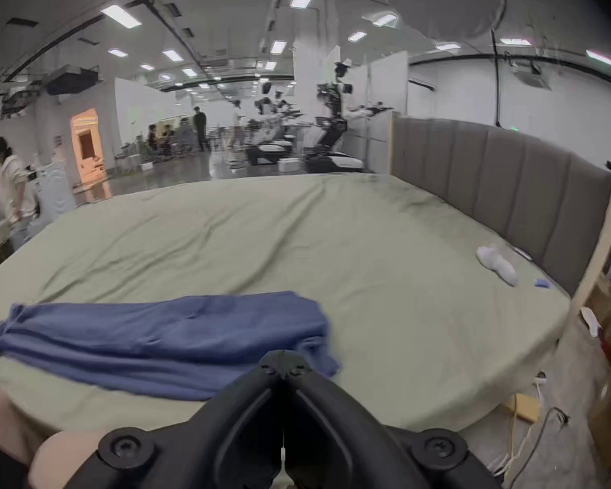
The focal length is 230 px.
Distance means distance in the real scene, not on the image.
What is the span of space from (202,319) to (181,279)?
0.419 feet

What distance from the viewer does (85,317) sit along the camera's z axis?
0.805ft

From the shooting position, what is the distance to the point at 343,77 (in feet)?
7.436

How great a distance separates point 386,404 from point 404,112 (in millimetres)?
2977

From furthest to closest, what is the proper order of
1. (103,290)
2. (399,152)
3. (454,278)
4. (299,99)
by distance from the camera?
(299,99) > (399,152) > (454,278) > (103,290)

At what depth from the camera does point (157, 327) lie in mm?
256

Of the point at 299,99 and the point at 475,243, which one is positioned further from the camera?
the point at 299,99

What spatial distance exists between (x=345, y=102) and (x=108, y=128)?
698.8 centimetres

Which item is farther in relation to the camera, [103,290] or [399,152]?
[399,152]

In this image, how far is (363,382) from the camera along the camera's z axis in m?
0.223

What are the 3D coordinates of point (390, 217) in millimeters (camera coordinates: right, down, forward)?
(256, -83, 661)

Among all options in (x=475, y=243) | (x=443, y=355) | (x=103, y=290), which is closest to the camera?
(x=443, y=355)

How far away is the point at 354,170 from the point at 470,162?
201.5cm

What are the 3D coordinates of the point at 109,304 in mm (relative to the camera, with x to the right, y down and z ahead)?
(-336, 98, 284)

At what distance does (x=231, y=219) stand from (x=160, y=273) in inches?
10.73

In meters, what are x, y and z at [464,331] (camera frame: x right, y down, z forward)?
(0.252, 0.129, 0.284)

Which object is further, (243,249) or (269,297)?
(243,249)

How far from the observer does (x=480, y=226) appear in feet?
2.154

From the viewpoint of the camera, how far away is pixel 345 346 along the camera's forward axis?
0.881 ft

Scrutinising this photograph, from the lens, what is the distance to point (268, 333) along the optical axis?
0.825 ft

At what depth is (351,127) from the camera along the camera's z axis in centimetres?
373.7

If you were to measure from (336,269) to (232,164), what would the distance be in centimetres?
426.3

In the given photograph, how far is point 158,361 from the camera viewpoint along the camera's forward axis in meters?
0.211
